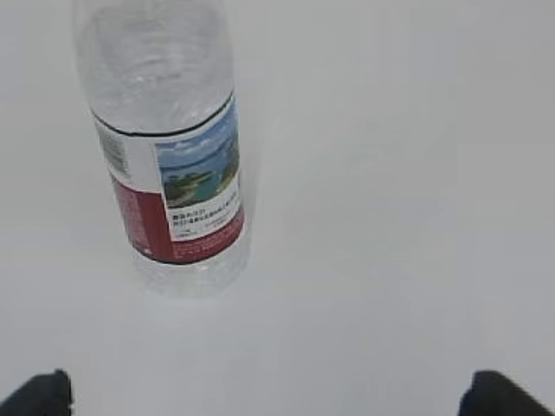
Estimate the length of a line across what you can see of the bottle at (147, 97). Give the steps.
Actual size ≈ 6.0 cm
Edge pixels: (88, 104), (235, 88)
Apparent size = √((235 − 88)² + (104 − 88)²) = 148 px
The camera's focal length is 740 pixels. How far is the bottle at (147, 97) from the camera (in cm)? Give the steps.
Depth = focal length × actual size ÷ apparent size = 740 × 6.0 ÷ 148 = 30.0 cm
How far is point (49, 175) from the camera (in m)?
0.45
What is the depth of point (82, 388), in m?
0.36
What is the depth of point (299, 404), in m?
0.35
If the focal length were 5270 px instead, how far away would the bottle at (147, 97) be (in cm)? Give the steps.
Depth = focal length × actual size ÷ apparent size = 5270 × 6.0 ÷ 148 = 213.6 cm
